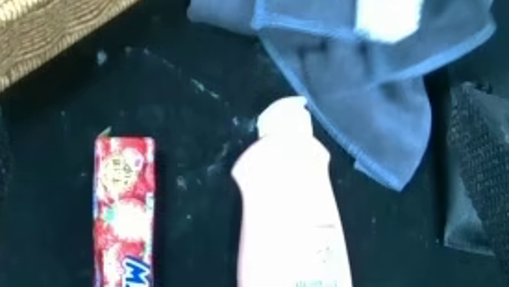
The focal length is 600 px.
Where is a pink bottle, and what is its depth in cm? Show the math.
Location: (289, 241)
Endpoints: (241, 214), (337, 209)
Size in pixels = sqrt((337 - 241)^2 + (214 - 209)^2) = 96 px
True size: about 4.7 cm
Depth = focal length * true size / size in pixels = 600 * 4.7 / 96 = 29.4 cm
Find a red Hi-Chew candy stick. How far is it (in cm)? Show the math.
Location: (124, 273)
Endpoints: (93, 277), (152, 277)
Size in pixels = 152 - 93 = 59 px
True size: about 2.8 cm
Depth = focal length * true size / size in pixels = 600 * 2.8 / 59 = 28.5 cm
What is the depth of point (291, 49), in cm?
32.9
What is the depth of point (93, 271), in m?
0.29
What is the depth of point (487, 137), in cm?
10.6
